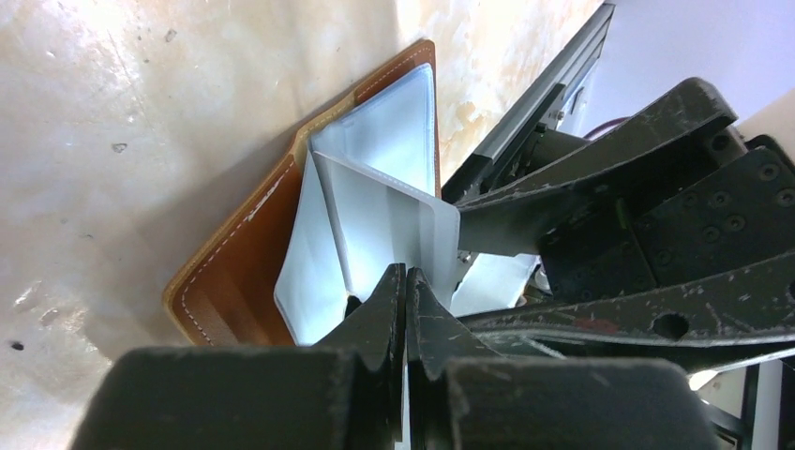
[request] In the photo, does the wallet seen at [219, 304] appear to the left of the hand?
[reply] yes
